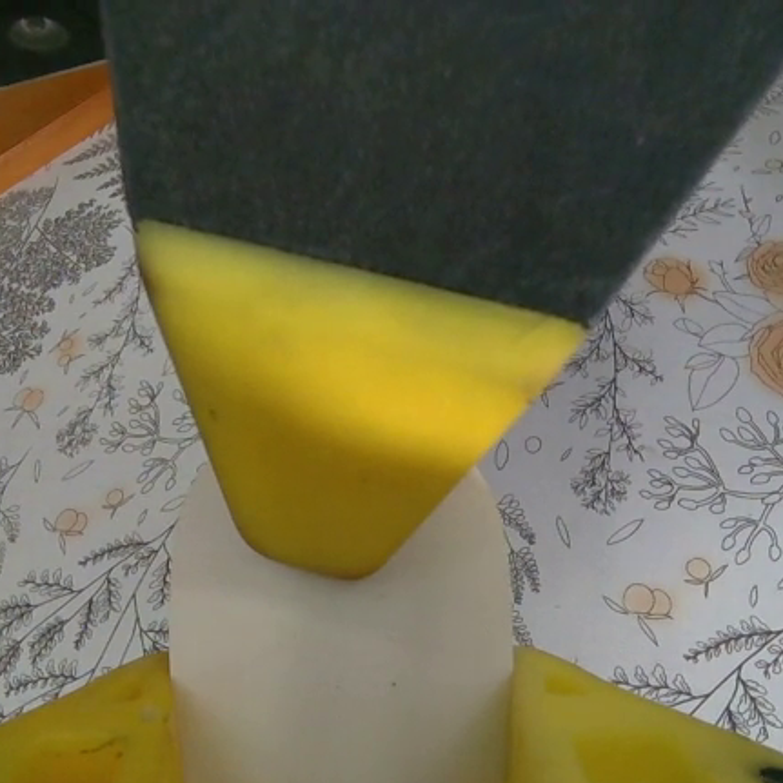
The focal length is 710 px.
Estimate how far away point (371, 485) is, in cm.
6.5
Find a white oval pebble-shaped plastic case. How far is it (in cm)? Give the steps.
Location: (342, 707)
Opposite edges: (171, 669), (509, 669)
Size in the image = 509 − 171 = 338 px
True size ≈ 3.8 cm
Depth = focal length × true size / size in the image = 710 × 3.8 / 338 = 8.0 cm
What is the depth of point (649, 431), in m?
0.238
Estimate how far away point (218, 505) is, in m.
0.083
